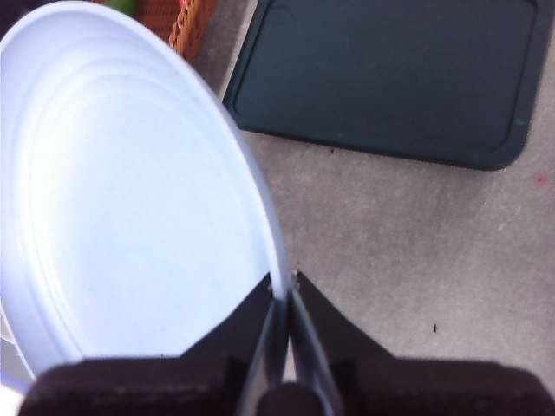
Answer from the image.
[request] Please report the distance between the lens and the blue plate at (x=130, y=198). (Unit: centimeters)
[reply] 18 centimeters
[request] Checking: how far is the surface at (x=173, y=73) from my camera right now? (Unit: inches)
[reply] 5 inches
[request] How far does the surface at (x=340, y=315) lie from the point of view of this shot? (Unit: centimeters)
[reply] 10 centimeters
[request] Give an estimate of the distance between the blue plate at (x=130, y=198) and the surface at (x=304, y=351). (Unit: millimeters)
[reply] 114 millimeters
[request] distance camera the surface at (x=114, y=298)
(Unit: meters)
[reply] 0.20 meters
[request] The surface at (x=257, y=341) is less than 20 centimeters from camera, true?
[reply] yes
